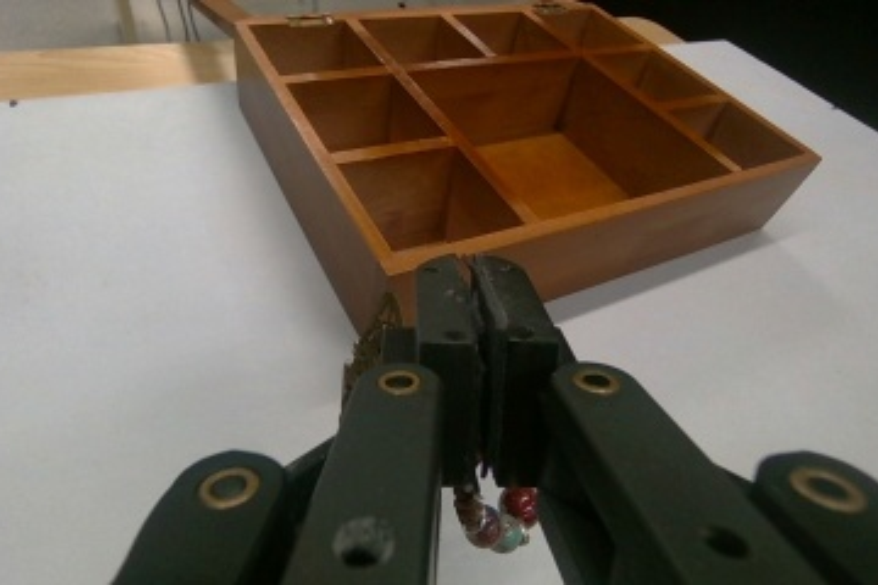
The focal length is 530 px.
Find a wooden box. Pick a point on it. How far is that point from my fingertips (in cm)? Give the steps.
Where the fingertips would meet: at (457, 322), depth ≈ 11.2 cm
Wooden box: at (501, 130), depth ≈ 32.9 cm
Ahead = object depth - fingertip depth = 32.9 - 11.2 = 21.7 cm
Right of the fingertips ≈ 4.8 cm
Down from the fingertips ≈ -10.7 cm
Straight-line distance = sqrt(ahead^2 + right^2 + down^2) = sqrt(21.7^2 + 4.8^2 + (-10.7)^2) = 24.7 cm
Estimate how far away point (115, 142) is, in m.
0.279
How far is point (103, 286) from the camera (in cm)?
21.5
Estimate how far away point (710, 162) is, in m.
0.262
